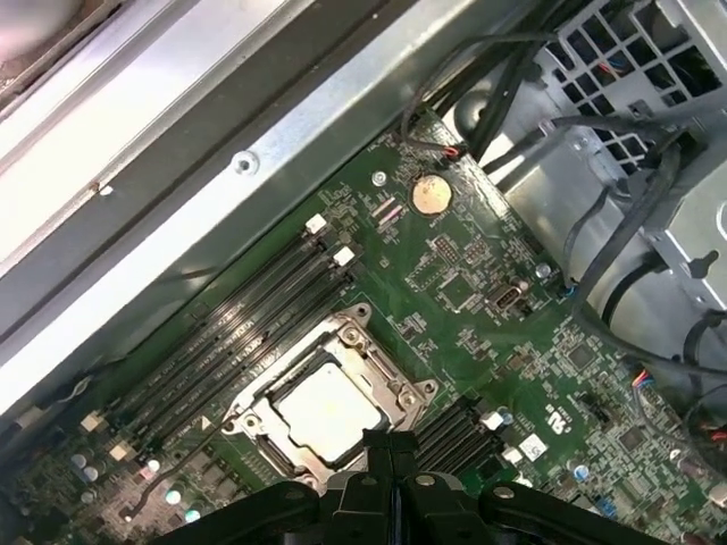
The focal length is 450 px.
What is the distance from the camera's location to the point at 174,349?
0.775 ft

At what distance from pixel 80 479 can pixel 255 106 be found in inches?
9.89

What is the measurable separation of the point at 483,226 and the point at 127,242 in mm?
192

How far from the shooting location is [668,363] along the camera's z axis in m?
0.24

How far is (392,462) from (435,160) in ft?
0.54

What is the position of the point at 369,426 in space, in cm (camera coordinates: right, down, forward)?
(0.3, 7.9, 23.9)

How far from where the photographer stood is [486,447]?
244 mm

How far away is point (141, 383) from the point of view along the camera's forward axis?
0.24 meters

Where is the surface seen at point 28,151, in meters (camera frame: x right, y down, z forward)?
(-0.187, -0.071, 0.248)

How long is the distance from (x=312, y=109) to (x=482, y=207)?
6.74 inches

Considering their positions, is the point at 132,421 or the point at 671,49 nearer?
the point at 671,49

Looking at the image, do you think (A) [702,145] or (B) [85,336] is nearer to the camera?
(B) [85,336]

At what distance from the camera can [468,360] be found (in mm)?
247

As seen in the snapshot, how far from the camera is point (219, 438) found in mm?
243

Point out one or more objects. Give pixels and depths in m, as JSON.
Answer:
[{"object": "cpu", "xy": [327, 412], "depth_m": 0.237}]

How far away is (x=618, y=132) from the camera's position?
0.22m

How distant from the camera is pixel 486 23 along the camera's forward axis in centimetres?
19.9

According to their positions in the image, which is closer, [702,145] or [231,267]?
[702,145]
